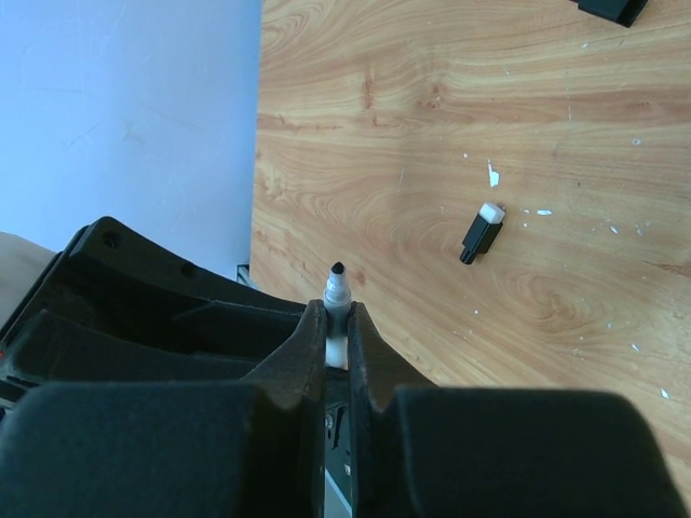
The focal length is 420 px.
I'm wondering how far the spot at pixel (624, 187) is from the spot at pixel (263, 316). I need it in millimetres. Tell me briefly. Roughly 172 mm in a straight line.
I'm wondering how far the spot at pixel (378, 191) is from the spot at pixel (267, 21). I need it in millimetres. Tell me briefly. Roughly 383 mm in a straight line.
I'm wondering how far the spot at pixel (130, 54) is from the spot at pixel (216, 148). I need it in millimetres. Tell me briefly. Roughly 174 mm in a straight line.
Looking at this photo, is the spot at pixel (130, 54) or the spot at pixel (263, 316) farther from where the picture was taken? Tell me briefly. The spot at pixel (130, 54) lies farther out.
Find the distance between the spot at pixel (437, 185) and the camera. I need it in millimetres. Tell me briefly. Its depth is about 300 mm.
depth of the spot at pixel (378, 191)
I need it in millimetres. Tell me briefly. Roughly 366 mm.
